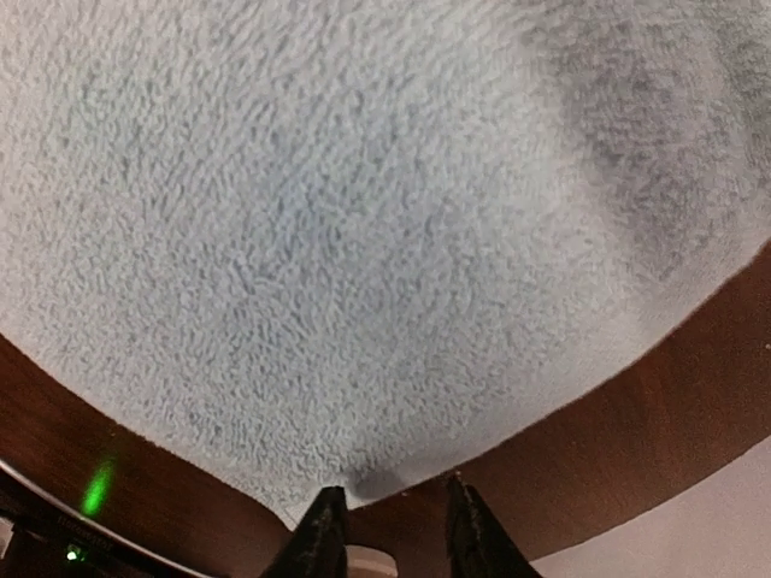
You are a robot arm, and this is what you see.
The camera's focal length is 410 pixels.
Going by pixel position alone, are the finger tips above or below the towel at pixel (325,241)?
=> The finger tips appear below the towel at pixel (325,241) in the image.
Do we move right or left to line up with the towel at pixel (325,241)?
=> Should be left.
